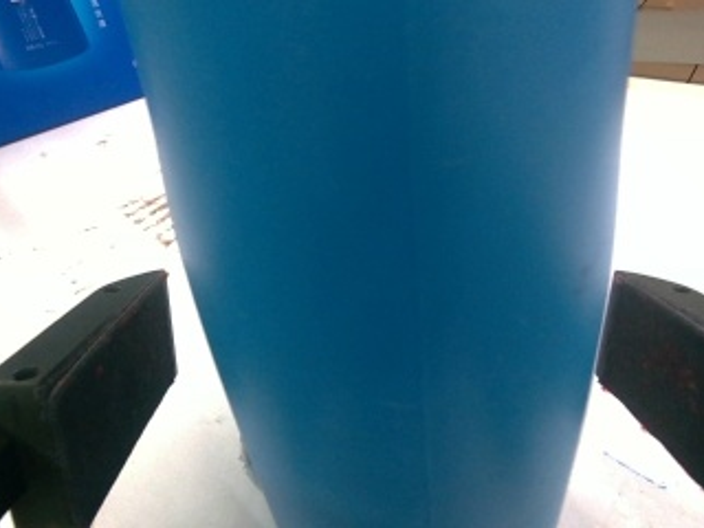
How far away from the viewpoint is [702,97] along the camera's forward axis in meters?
0.303

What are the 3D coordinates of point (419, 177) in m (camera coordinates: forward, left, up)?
(0.049, -0.007, 0.009)

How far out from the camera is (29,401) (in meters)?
0.055

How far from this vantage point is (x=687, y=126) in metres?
0.277

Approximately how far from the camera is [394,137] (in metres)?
0.045

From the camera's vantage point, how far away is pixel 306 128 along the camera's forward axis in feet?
0.147

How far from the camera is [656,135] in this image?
0.275 meters

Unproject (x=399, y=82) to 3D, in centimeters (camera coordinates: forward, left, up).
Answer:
(4.2, -0.4, 1.6)

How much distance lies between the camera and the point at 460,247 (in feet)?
0.161

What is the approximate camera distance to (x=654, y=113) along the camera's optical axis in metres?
0.296

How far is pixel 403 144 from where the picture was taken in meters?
0.045
